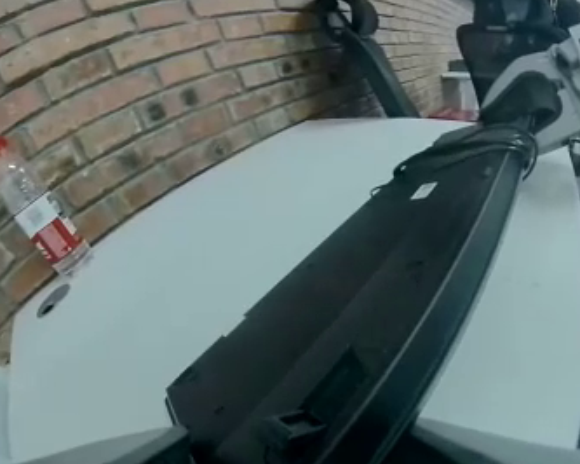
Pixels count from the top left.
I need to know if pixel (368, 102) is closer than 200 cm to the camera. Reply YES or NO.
YES
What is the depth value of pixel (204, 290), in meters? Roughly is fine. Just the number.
0.23
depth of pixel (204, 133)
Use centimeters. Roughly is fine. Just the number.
54
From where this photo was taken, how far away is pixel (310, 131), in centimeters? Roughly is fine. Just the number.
61
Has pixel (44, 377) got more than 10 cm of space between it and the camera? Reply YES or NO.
YES
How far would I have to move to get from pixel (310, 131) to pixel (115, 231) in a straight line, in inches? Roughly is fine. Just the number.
18
